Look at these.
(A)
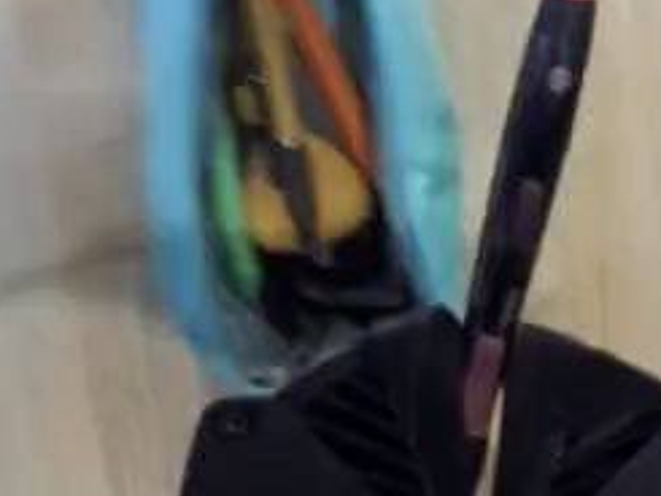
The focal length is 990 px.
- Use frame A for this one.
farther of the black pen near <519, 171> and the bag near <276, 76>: the bag
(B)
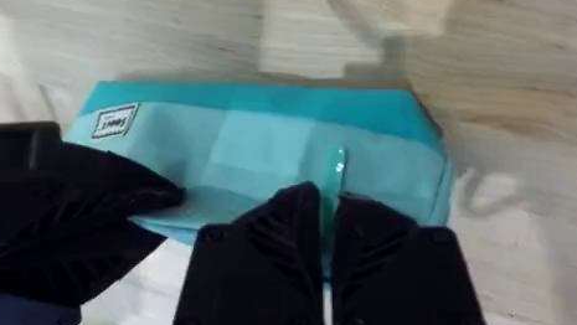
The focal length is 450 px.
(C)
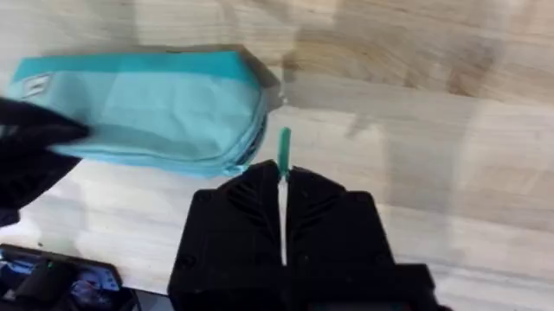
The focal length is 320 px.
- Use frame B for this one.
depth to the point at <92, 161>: 0.18 metres
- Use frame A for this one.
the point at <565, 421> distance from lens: 0.16 metres
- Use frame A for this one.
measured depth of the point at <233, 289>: 0.35 metres
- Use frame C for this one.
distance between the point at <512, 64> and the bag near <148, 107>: 0.27 metres
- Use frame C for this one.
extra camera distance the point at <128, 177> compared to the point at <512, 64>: 0.14 metres
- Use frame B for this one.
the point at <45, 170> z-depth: 0.17 metres
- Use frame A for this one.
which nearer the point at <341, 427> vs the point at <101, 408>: the point at <341, 427>
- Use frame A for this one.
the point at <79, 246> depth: 0.36 metres
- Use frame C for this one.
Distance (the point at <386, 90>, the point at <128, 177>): 0.30 metres
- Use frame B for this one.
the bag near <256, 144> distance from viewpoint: 0.23 metres
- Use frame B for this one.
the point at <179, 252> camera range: 0.39 metres
